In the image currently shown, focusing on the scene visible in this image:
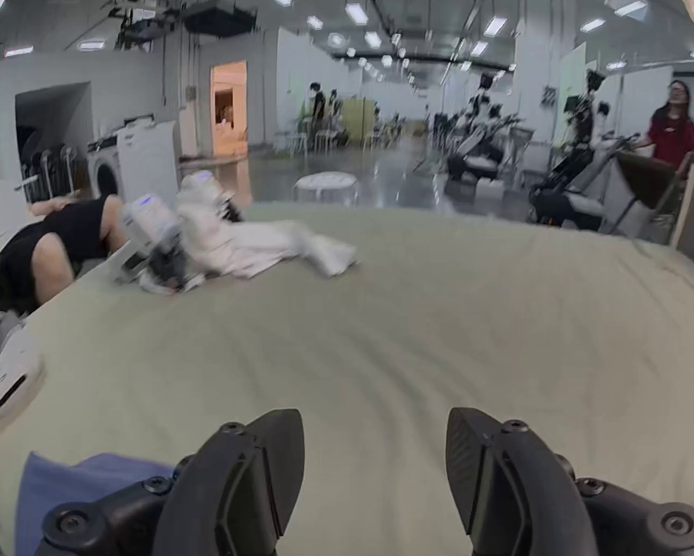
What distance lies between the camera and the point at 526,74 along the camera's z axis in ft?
13.311

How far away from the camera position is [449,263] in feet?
2.156

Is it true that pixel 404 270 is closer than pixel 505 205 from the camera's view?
Yes

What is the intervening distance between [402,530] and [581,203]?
290.7 cm

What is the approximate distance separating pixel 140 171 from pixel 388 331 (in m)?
2.349

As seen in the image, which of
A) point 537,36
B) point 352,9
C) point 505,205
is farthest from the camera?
point 352,9

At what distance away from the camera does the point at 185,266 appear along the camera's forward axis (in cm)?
55.8

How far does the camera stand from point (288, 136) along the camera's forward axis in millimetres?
5932

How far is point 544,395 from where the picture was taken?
32.2cm

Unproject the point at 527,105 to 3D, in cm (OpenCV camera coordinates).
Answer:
(318.0, -314.6, 427.5)

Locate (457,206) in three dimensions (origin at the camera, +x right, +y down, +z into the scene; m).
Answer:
(1.181, -0.775, 3.069)

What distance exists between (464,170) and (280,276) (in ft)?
12.205

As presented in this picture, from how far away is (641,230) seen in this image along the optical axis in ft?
6.030

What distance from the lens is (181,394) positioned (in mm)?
330

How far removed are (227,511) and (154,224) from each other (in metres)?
0.626

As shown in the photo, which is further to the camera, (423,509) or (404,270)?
(404,270)

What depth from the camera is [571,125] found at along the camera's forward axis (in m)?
1.972

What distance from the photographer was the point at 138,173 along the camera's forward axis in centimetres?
188.3

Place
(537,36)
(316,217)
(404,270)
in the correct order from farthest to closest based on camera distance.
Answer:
(537,36), (316,217), (404,270)

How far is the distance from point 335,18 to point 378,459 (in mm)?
8116

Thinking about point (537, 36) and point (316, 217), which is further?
point (537, 36)

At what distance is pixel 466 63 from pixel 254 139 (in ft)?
16.827

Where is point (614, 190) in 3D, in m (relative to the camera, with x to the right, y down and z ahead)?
(2.828, -0.949, 2.308)
